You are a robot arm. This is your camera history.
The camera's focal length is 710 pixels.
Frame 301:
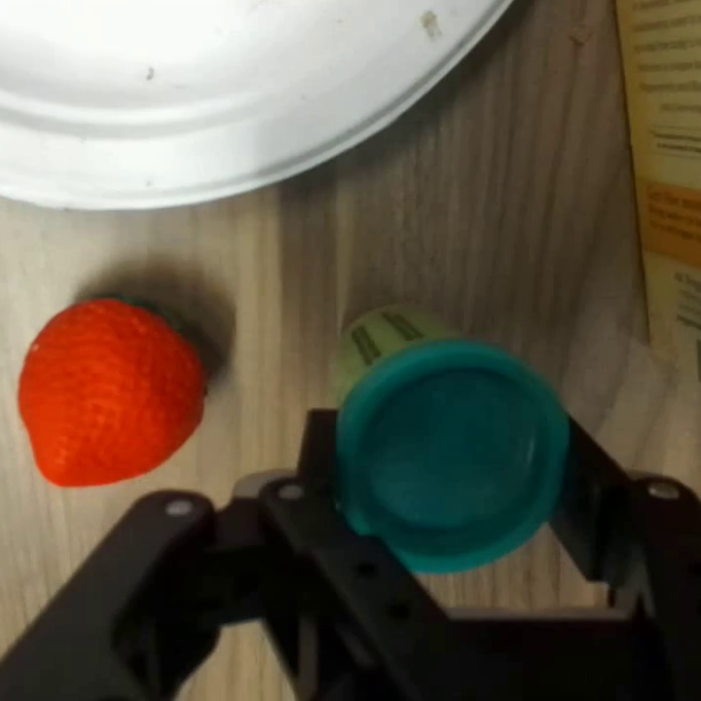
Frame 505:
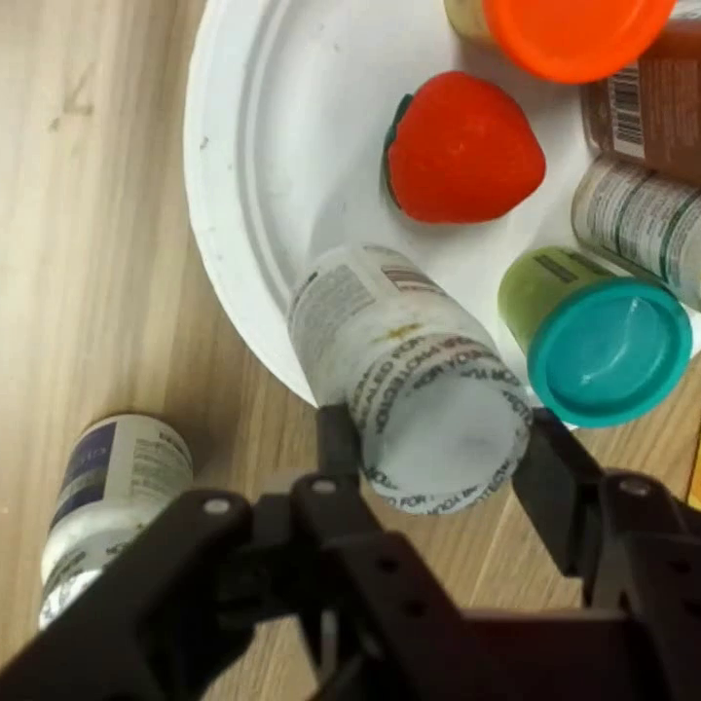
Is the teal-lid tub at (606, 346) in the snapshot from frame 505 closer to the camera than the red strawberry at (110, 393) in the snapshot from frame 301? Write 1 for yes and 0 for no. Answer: 0
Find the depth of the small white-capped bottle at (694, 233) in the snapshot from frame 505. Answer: About 0.195 m
